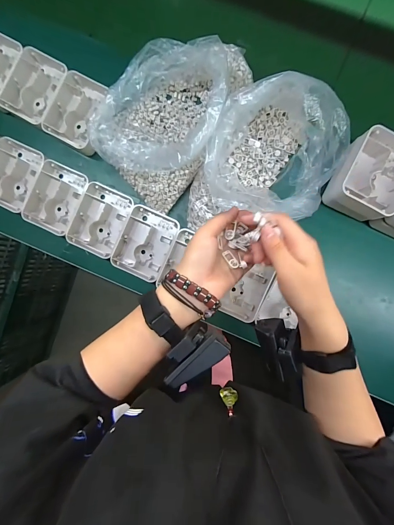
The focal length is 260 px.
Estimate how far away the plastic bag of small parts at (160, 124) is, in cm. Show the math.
Endpoints: (242, 50), (144, 204)
Actual span ≈ 32.0 cm
Apparent span = sqrt((242 - 144)^2 + (204 - 50)^2) = 183 px
Depth = focal length * actual span / apparent span = 260 * 32.0 / 183 = 45.5 cm
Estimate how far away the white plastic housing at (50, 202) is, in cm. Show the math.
Endpoints: (68, 168), (41, 228)
Actual span ≈ 13.1 cm
Apparent span = sqrt((68 - 41)^2 + (228 - 168)^2) = 66 px
Depth = focal length * actual span / apparent span = 260 * 13.1 / 66 = 51.6 cm
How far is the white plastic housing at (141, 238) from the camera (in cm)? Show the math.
Endpoints: (159, 213), (131, 274)
Actual span ≈ 13.2 cm
Apparent span = sqrt((159 - 131)^2 + (274 - 213)^2) = 67 px
Depth = focal length * actual span / apparent span = 260 * 13.2 / 67 = 51.2 cm
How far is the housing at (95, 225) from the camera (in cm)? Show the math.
Endpoints: (114, 190), (86, 251)
Actual span ≈ 13.4 cm
Apparent span = sqrt((114 - 86)^2 + (251 - 190)^2) = 67 px
Depth = focal length * actual span / apparent span = 260 * 13.4 / 67 = 52.0 cm
